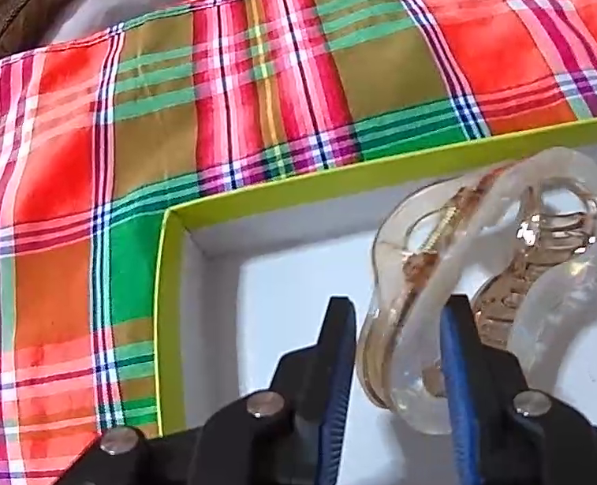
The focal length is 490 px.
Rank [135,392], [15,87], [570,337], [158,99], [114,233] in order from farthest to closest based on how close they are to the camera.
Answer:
[15,87] → [158,99] → [114,233] → [135,392] → [570,337]

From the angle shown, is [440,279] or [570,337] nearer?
[440,279]

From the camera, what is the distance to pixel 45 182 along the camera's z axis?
0.676 feet

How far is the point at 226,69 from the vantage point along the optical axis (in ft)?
0.724

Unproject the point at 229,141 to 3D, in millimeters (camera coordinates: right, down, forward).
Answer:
(-30, -42, 201)

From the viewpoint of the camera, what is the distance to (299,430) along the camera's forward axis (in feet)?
0.254

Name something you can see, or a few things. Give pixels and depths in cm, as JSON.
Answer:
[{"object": "clip", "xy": [486, 267], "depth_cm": 11.9}]

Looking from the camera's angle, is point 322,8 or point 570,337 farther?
point 322,8

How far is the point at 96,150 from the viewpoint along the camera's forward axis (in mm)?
211

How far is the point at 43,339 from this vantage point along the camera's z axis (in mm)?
175

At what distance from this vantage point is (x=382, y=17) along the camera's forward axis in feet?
0.693

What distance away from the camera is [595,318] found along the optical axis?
0.139 m

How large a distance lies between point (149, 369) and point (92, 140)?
0.369ft

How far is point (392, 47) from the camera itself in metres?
0.201

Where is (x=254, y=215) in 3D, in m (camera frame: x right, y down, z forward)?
(-0.015, -0.009, 0.160)

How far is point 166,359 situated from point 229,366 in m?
0.030

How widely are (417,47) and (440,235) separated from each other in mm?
117

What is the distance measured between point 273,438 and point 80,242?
14.9 centimetres
